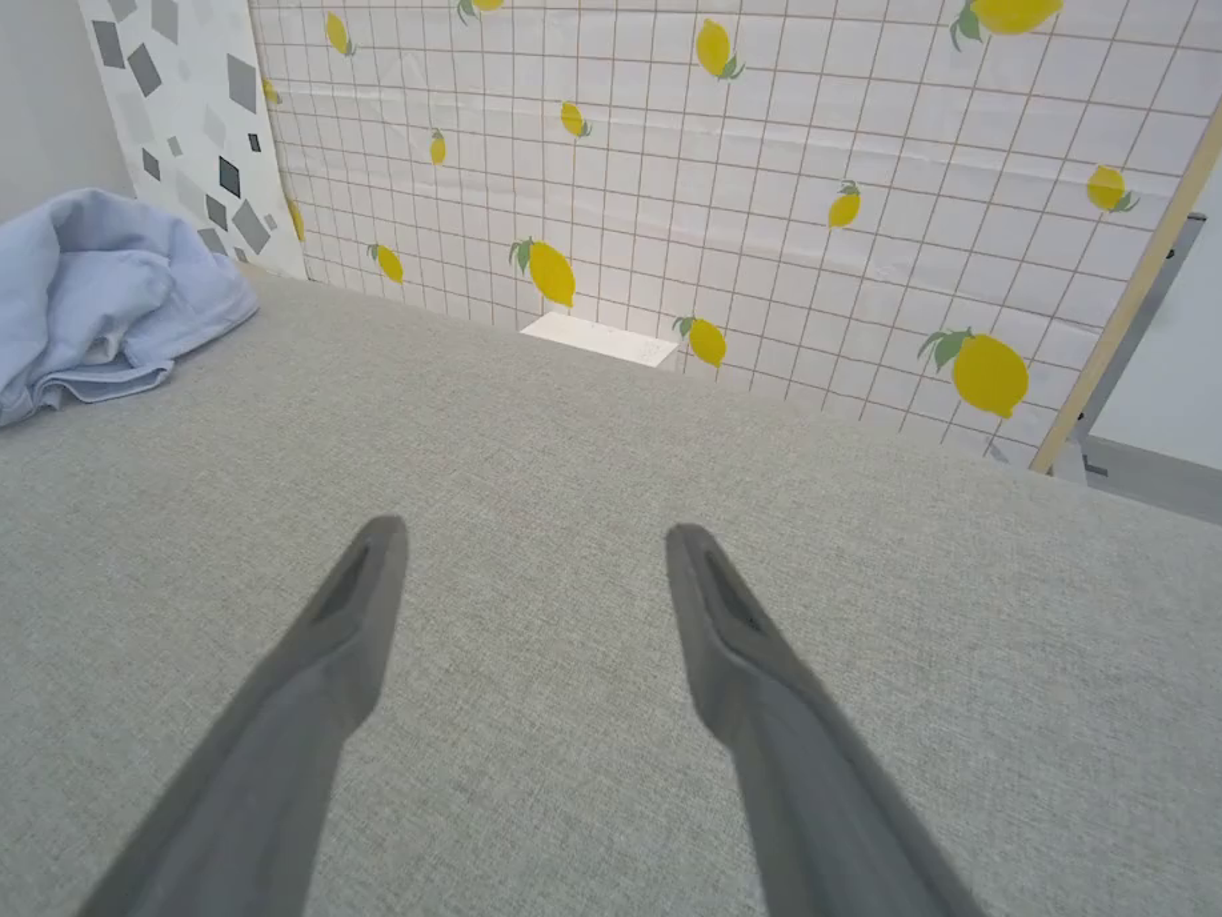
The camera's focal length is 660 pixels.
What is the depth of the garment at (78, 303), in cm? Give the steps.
Real size ≈ 12.3 cm
Endpoints: (51, 199), (104, 400)
Apparent size = √((104 - 51)² + (400 - 199)²) = 208 px
Depth = focal length · real size / apparent size = 660 · 12.3 / 208 = 39.0 cm
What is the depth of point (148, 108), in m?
1.316
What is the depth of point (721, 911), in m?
0.176
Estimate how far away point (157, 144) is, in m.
1.361
